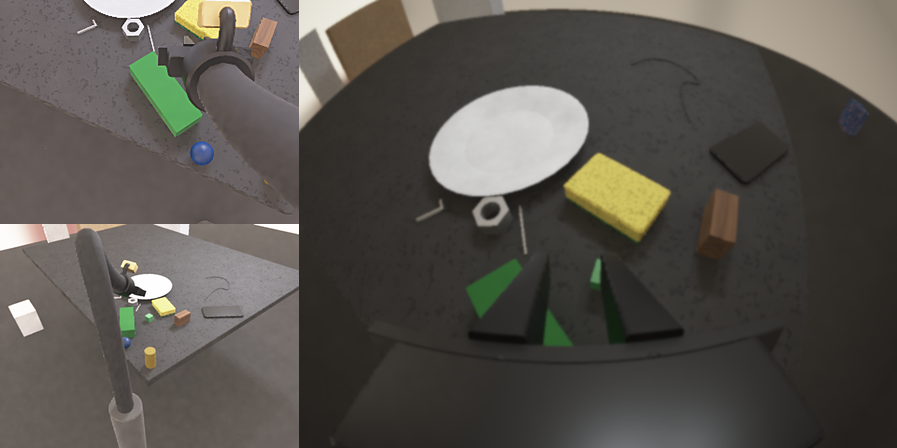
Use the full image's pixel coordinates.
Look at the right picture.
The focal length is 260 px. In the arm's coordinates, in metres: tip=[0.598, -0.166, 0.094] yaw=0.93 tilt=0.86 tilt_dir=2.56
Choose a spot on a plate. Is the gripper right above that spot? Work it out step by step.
Plate: pixel (509, 140)
Where the gripper would land if it went straight down: (585, 318)
Error right in the picture ≈ -0.107 m
Error up in the picture ≈ 0.247 m
Picture right, in the arm's axes = (cos(yaw), sin(yaw)) = (cos(0.93), sin(0.93)) = (0.598, 0.802)
Picture up, in the arm's axes = (-sin(yaw), cos(yaw)) = (-0.802, 0.598)
Move = error right × picture right + error up × picture up = -0.107 × (0.598, 0.802) + 0.247 × (-0.802, 0.598) = (-0.262, 0.062) m
Goal = tip + move = (0.598, -0.166) + (-0.262, 0.062) = (0.336, -0.104) m
Distance to move = √((-0.262)² + 0.062²) = 0.269 m
Lined up (within 0.02 m)? 0.269 ≥ 0.02, so no
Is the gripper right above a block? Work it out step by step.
Block: pixel (718, 226)
Where the gripper would land if it went straight down: (585, 318)
Error right in the picture ≈ 0.134 m
Error up in the picture ≈ 0.068 m
Picture right, in the arm's axes = (cos(yaw), sin(yaw)) = (cos(0.93), sin(0.93)) = (0.598, 0.802)
Picture up, in the arm's axes = (-sin(yaw), cos(yaw)) = (-0.802, 0.598)
Move = error right × picture right + error up × picture up = 0.134 × (0.598, 0.802) + 0.068 × (-0.802, 0.598) = (0.026, 0.148) m
Goal = tip + move = (0.598, -0.166) + (0.026, 0.148) = (0.624, -0.018) m
Distance to move = √(0.026² + 0.148²) = 0.150 m
Lined up (within 0.02 m)? 0.150 ≥ 0.02, so no
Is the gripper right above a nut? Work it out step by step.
Nut: pixel (490, 208)
Where the gripper would land if it went straight down: (585, 318)
Error right in the picture ≈ -0.108 m
Error up in the picture ≈ 0.124 m
Picture right, in the arm's axes = (cos(yaw), sin(yaw)) = (cos(0.93), sin(0.93)) = (0.598, 0.802)
Picture up, in the arm's axes = (-sin(yaw), cos(yaw)) = (-0.802, 0.598)
Move = error right × picture right + error up × picture up = -0.108 × (0.598, 0.802) + 0.124 × (-0.802, 0.598) = (-0.164, -0.012) m
Goal = tip + move = (0.598, -0.166) + (-0.164, -0.012) = (0.434, -0.178) m
Distance to move = √((-0.164)² + (-0.012)²) = 0.164 m
Lined up (within 0.02 m)? 0.164 ≥ 0.02, so no
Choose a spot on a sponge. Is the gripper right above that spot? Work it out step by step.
Sponge: pixel (617, 197)
Where the gripper would land if it went straight down: (585, 318)
Error right in the picture ≈ 0.037 m
Error up in the picture ≈ 0.118 m
Picture right, in the arm's axes = (cos(yaw), sin(yaw)) = (cos(0.93), sin(0.93)) = (0.598, 0.802)
Picture up, in the arm's axes = (-sin(yaw), cos(yaw)) = (-0.802, 0.598)
Move = error right × picture right + error up × picture up = 0.037 × (0.598, 0.802) + 0.118 × (-0.802, 0.598) = (-0.073, 0.100) m
Goal = tip + move = (0.598, -0.166) + (-0.073, 0.100) = (0.525, -0.066) m
Distance to move = √((-0.073)² + 0.100²) = 0.124 m
Lined up (within 0.02 m)? 0.124 ≥ 0.02, so no
